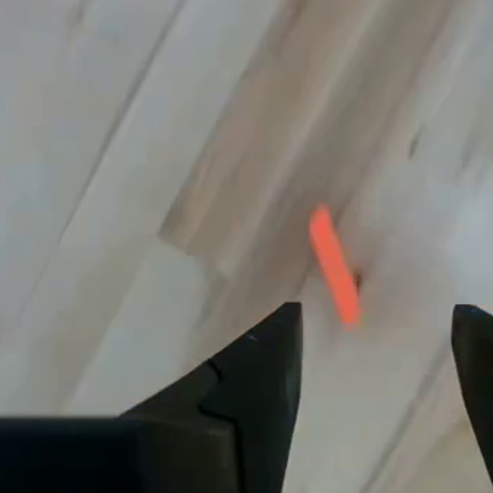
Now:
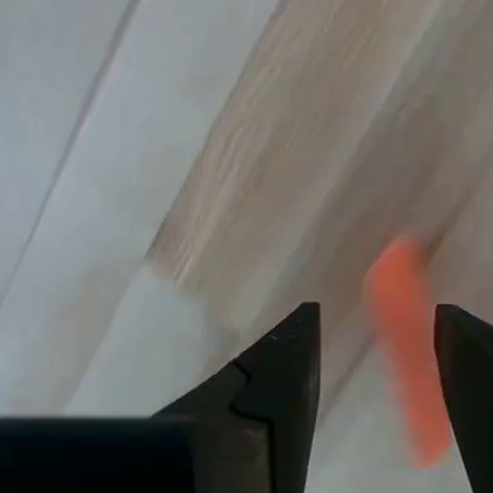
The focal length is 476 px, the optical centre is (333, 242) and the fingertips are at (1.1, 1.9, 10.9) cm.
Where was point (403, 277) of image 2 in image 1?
[324, 235]
